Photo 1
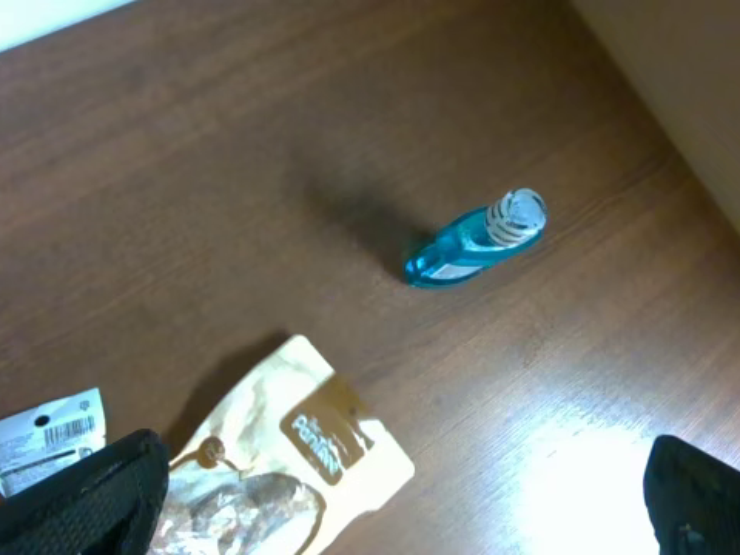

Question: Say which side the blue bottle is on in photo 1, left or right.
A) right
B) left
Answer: A

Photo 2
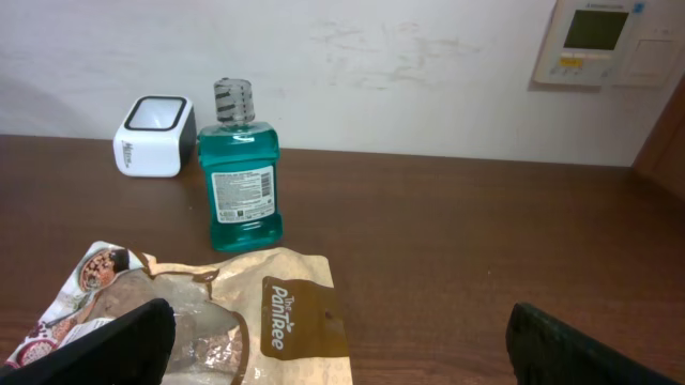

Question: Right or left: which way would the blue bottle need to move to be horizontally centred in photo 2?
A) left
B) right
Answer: B

